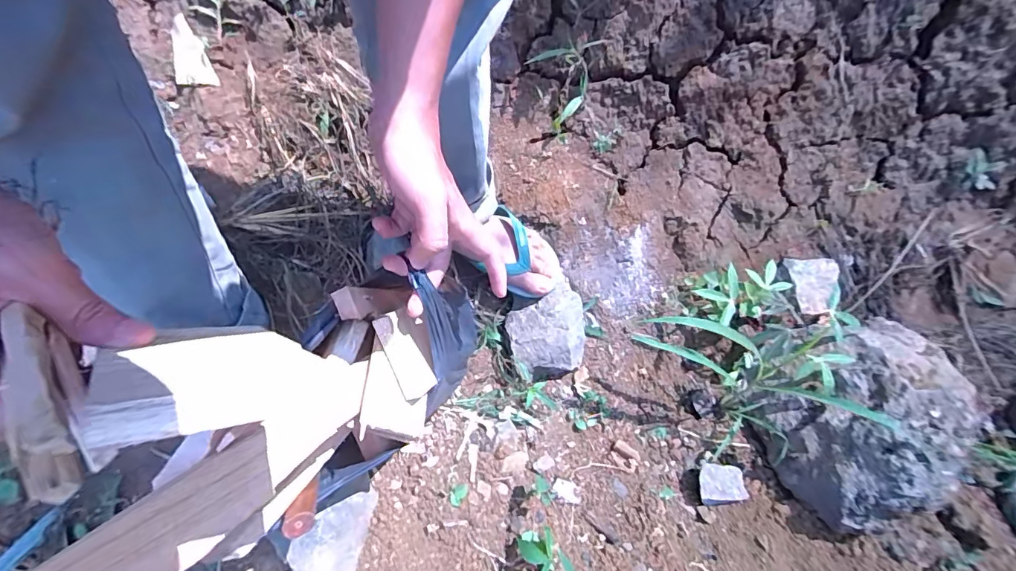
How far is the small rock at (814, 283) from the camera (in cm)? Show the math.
Opposite edges: (783, 264), (838, 264)
Physical size ~ 9.3 cm
Size in the image = 838 - 783 = 55 px
Focal length ~ 470 px
Depth = focal length * physical size / size in the image = 470 * 9.3 / 55 = 79.5 cm
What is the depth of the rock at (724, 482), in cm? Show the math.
Opposite edges: (699, 493), (748, 493)
Physical size ~ 6.7 cm
Size in the image = 748 - 699 = 49 px
Depth = focal length * physical size / size in the image = 470 * 6.7 / 49 = 64.3 cm
